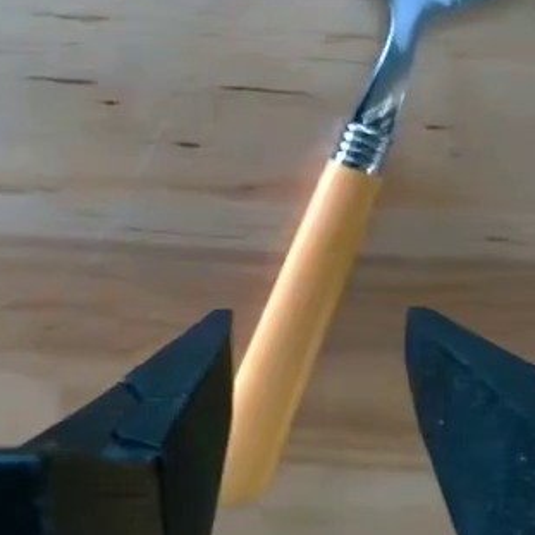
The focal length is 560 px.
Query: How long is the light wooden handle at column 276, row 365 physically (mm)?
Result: 89 millimetres.
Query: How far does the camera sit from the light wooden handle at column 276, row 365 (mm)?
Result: 132 millimetres.
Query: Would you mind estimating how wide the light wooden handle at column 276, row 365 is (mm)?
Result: 15 millimetres.
